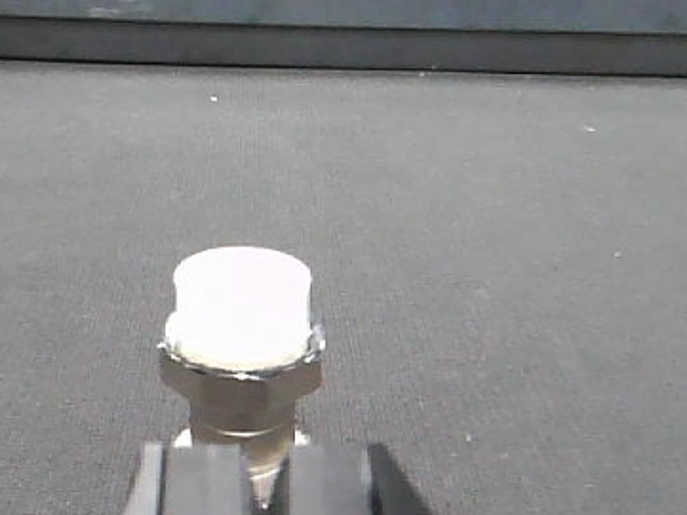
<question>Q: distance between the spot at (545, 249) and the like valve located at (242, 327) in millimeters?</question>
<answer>344 mm</answer>
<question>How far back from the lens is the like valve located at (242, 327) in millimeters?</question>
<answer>229 mm</answer>
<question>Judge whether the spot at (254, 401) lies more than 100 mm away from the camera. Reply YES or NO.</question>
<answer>YES</answer>
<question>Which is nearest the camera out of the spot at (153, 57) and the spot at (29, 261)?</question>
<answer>The spot at (29, 261)</answer>
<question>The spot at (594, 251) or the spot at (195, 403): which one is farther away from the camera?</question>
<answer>The spot at (594, 251)</answer>
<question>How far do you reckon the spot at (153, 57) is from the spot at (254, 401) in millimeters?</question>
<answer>716 mm</answer>
